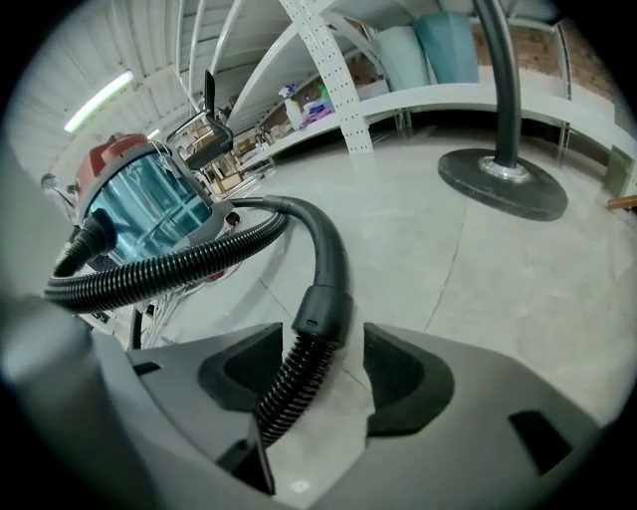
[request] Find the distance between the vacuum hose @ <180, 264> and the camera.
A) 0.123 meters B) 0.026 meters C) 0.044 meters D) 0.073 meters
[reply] A
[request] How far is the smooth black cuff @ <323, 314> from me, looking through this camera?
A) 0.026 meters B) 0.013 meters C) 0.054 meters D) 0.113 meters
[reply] D
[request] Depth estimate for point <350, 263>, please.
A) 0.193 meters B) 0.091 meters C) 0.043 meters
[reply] A
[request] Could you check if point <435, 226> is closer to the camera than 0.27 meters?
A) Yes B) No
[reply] A
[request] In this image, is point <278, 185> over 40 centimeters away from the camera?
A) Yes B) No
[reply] A
